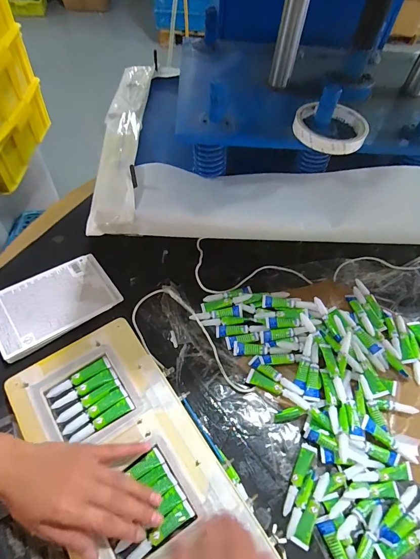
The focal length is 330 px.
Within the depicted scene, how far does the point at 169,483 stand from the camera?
1.203ft

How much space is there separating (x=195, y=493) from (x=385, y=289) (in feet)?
1.437

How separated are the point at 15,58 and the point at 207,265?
781 mm

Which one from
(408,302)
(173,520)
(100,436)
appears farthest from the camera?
(408,302)

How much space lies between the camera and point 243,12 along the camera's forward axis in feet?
2.072

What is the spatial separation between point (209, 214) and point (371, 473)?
38.1cm

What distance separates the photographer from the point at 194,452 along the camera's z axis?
1.258ft

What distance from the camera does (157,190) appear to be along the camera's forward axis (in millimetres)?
426

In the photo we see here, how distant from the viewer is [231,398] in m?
0.456

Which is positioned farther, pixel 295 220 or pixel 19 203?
pixel 19 203

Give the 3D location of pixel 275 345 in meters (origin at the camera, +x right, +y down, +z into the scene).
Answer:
(0.095, 0.097, 0.481)

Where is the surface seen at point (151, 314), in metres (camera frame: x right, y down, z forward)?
(-0.092, 0.055, 0.514)

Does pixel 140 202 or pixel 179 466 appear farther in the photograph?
pixel 140 202

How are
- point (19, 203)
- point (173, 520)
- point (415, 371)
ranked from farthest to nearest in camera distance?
point (19, 203), point (415, 371), point (173, 520)

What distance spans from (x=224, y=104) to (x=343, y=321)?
0.354 m

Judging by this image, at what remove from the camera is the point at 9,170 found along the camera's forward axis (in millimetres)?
877

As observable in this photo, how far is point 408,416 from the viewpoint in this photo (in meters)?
0.452

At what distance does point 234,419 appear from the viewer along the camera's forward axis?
44.2 cm

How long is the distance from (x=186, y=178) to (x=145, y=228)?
0.287ft

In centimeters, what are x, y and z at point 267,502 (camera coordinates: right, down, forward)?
(6.9, 26.7, 39.3)

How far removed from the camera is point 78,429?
15.41 inches

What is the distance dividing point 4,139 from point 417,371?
3.290 feet
